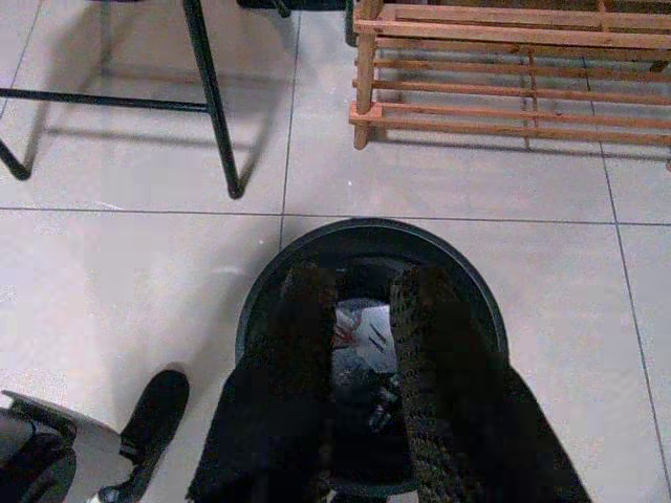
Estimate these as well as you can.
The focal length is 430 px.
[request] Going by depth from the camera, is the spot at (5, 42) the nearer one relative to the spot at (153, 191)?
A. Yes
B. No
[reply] B
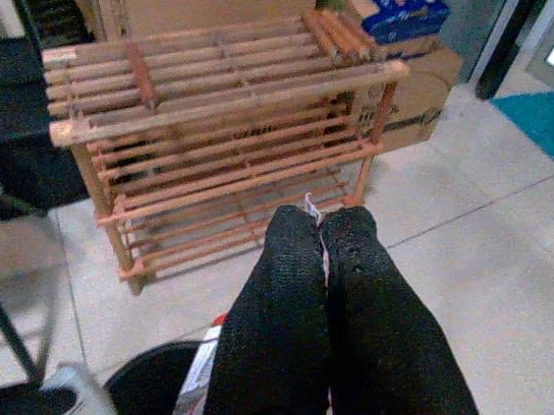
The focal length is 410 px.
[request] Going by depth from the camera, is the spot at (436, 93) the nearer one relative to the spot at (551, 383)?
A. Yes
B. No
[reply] B
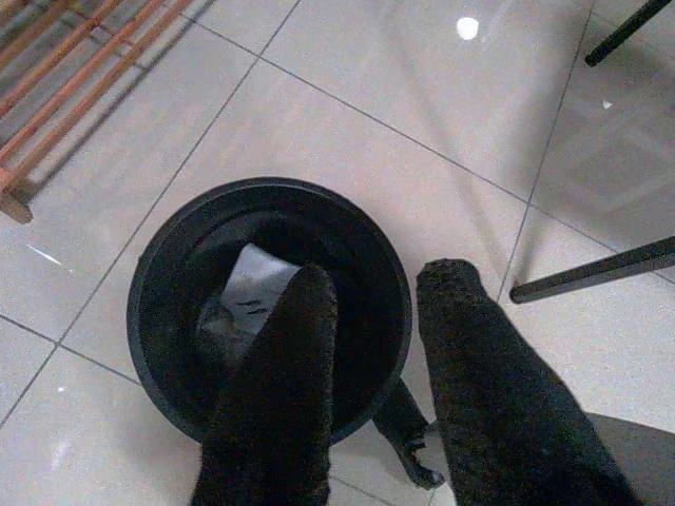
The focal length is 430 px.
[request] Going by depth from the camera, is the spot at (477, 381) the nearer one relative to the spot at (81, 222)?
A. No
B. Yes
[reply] B
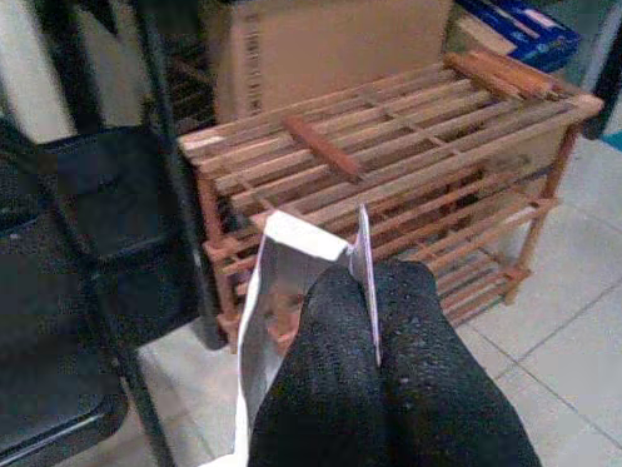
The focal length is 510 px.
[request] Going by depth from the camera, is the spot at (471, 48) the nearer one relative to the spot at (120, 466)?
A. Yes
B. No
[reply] B
